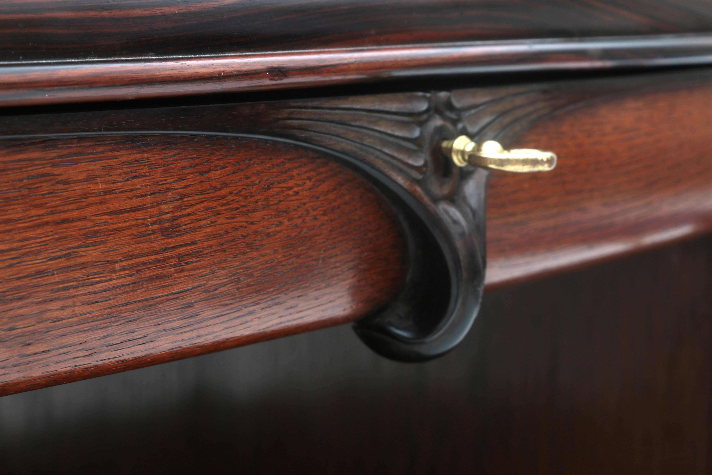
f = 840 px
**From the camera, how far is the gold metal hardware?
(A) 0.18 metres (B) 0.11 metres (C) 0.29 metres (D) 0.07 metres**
(C) 0.29 metres

